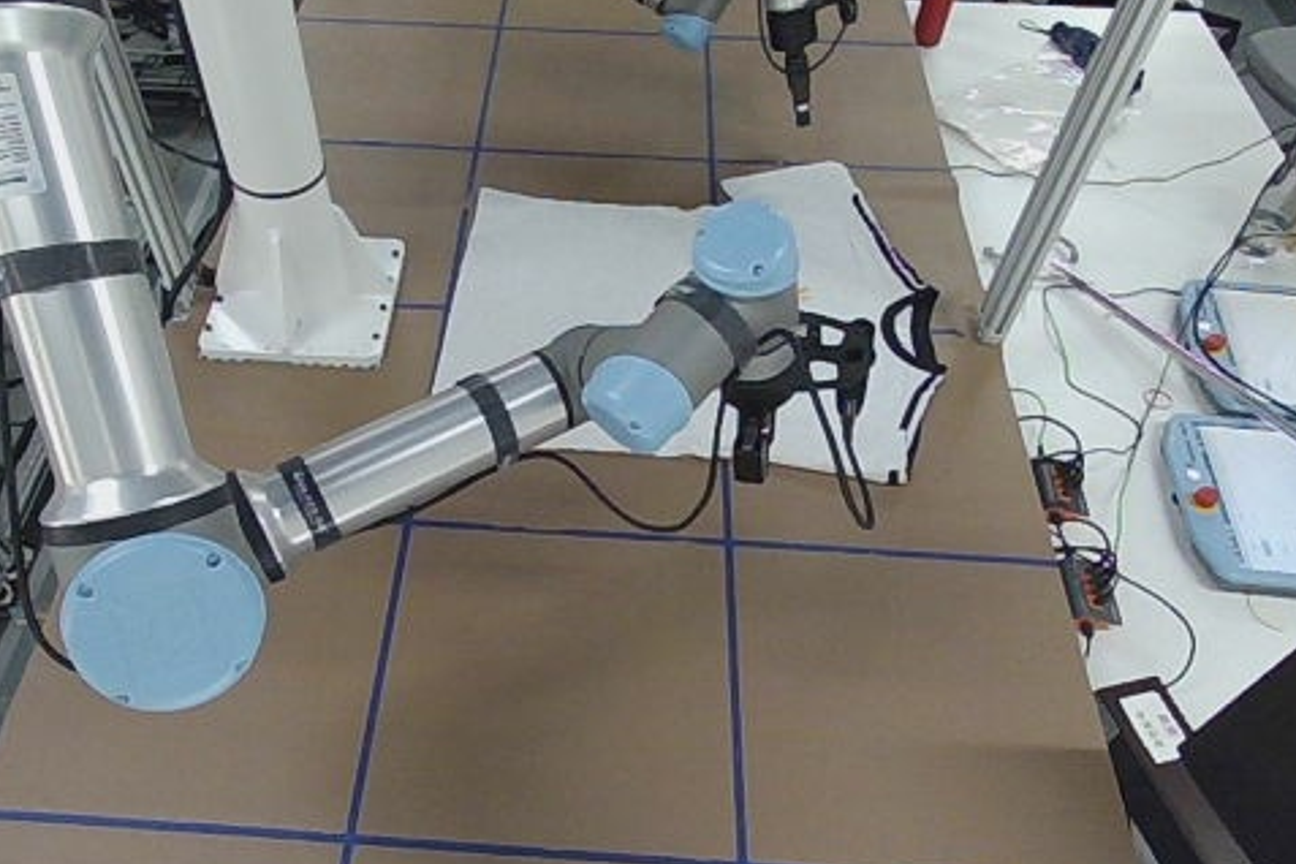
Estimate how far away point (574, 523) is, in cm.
125.9
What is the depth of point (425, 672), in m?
1.135
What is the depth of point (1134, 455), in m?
1.455
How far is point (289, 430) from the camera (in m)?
1.344
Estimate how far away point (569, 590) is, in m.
1.197
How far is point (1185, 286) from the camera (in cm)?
163.6
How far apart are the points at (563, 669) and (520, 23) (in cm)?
142.5
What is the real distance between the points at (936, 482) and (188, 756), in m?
0.966
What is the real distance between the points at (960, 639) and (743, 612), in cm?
25.0
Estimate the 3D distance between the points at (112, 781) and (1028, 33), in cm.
229.8
